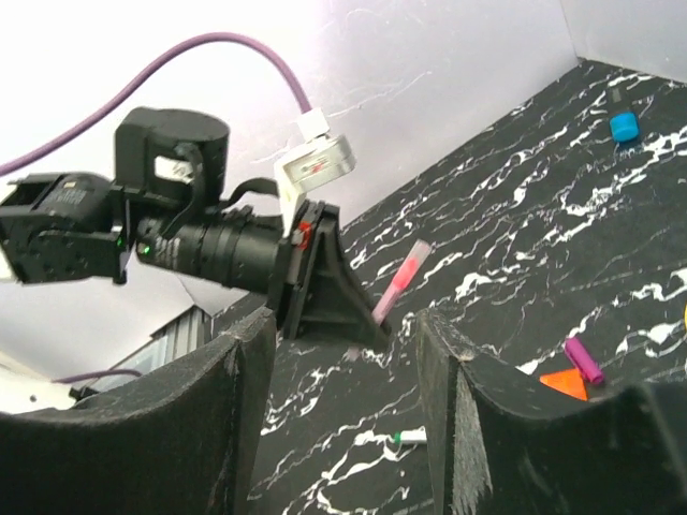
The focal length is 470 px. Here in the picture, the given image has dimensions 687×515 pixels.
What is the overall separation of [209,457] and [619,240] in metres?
0.452

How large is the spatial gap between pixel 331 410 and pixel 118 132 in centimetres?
32.7

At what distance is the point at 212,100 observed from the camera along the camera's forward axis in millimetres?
634

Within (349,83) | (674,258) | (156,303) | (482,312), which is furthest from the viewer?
(156,303)

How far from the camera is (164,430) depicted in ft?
0.219

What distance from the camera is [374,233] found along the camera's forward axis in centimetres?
66.6

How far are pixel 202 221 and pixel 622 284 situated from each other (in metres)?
0.356

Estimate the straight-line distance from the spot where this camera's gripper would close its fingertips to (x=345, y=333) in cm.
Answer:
22.8

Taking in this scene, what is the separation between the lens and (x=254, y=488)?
18.57 inches

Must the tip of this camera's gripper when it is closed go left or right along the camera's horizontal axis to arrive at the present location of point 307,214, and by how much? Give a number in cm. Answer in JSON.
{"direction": "left", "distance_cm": 2.6}

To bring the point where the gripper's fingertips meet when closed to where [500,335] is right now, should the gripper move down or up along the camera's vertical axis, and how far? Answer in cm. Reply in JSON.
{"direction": "down", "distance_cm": 5.5}

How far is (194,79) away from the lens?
617mm

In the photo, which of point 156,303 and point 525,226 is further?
point 156,303

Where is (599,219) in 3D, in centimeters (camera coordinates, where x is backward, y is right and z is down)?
(-46.1, 26.2, -3.9)

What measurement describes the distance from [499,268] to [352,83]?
1.134ft

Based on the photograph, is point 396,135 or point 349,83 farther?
point 396,135

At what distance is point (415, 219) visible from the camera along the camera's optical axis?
634 millimetres

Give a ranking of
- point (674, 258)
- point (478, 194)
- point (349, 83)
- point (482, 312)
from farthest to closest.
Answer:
1. point (349, 83)
2. point (478, 194)
3. point (482, 312)
4. point (674, 258)

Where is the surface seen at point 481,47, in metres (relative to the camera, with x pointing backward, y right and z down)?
(-0.673, 0.203, -0.308)

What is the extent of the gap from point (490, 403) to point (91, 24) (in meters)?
0.660

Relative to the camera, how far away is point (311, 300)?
0.351m

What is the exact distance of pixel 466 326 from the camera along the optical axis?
0.462 m

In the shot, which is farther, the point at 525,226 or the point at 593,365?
the point at 525,226

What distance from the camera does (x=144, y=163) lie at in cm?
31.6

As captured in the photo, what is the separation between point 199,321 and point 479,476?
2.484 feet

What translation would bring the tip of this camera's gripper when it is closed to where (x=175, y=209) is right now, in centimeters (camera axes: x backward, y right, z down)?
(-18.2, -11.7, -5.2)

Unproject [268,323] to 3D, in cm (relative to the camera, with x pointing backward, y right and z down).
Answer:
(-13.4, -2.1, 1.9)
